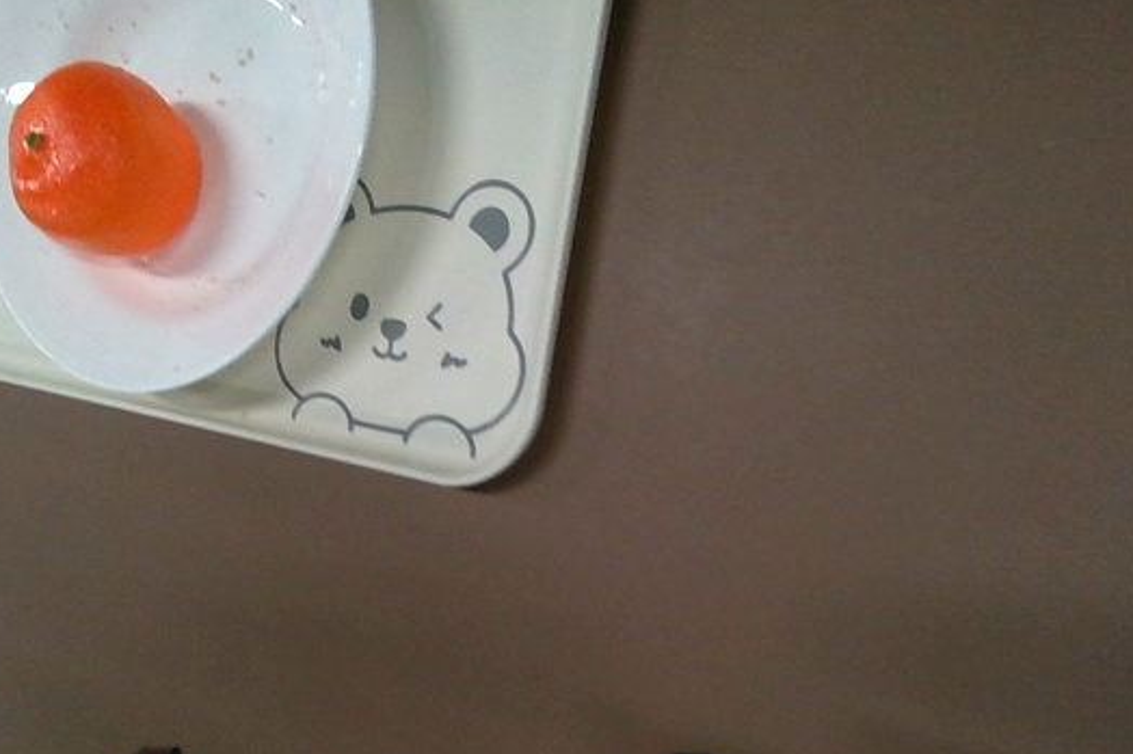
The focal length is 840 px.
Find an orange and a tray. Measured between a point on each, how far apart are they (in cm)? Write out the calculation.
Orange: at (102, 152), depth ≈ 31.5 cm
Tray: at (405, 368), depth ≈ 32.3 cm
Offset across the image ≈ 14.1 cm
Depth offset = 32.3 − 31.5 = 0.8 cm
Straight-line distance = √(offset across the image² + depth offset²) = √(14.1² + 0.8²) = 14.1 cm
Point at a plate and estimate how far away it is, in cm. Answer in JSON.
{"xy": [256, 35], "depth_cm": 34.6}
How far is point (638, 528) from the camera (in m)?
0.29
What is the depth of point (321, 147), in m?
0.33
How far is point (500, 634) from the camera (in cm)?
31.3
